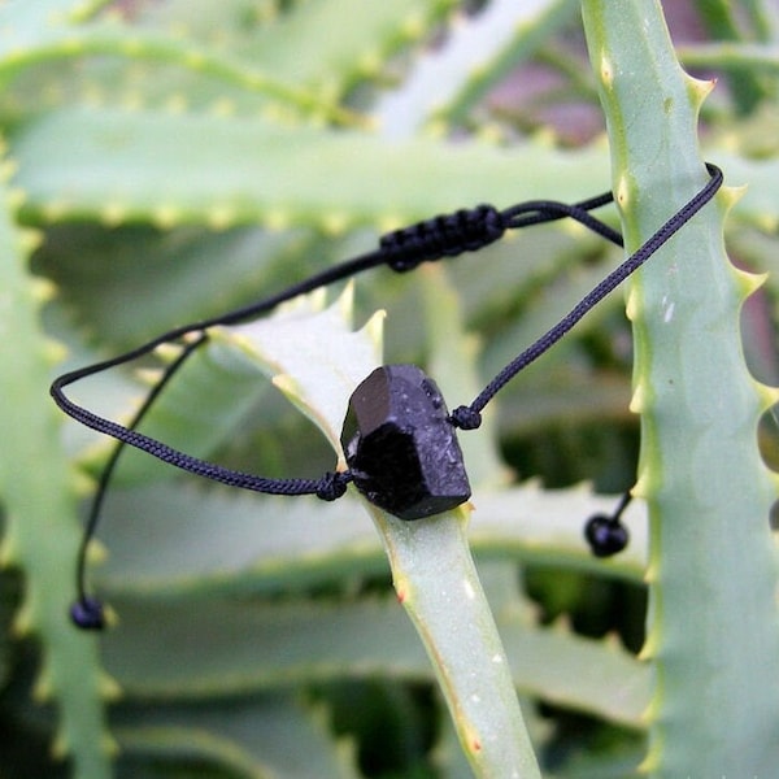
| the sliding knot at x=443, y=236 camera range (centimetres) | 18.7 |
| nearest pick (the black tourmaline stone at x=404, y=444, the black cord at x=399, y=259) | black tourmaline stone |
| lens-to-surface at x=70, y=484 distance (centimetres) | 20.8 |
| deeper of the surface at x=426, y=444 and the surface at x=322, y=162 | surface at x=322, y=162 |
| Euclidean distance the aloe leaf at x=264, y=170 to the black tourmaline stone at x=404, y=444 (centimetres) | 8.7 |
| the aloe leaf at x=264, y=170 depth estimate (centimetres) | 22.7 |
